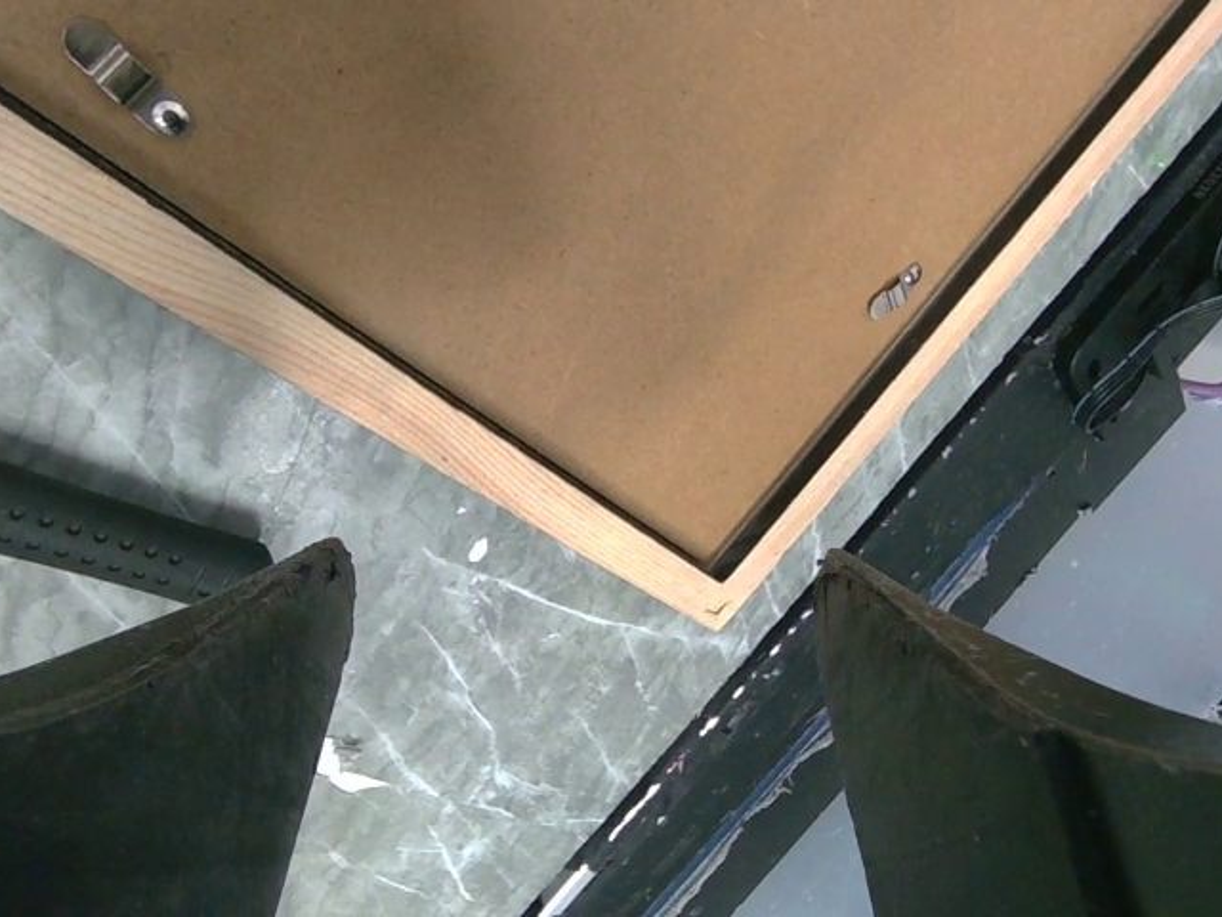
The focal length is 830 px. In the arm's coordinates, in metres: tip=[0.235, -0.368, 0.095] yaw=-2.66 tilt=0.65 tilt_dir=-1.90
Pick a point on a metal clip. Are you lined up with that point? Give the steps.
Metal clip: pixel (890, 297)
Spot straight below the gripper: (467, 433)
Offset right in the picture ≈ 0.138 m
Offset up in the picture ≈ 0.015 m
Picture right, in the arm's axes = (cos(yaw), sin(yaw)) = (cos(-2.66), sin(-2.66)) = (-0.886, -0.463)
Picture up, in the arm's axes = (-sin(yaw), cos(yaw)) = (0.463, -0.886)
Move = offset right × picture right + offset up × picture up = 0.138 × (-0.886, -0.463) + 0.015 × (0.463, -0.886) = (-0.115, -0.077) m
Target = tip + move = (0.235, -0.368) + (-0.115, -0.077) = (0.120, -0.445) m
Distance to move = √((-0.115)² + (-0.077)²) = 0.138 m
Lined up (within 0.02 m)? 0.138 ≥ 0.02, so no
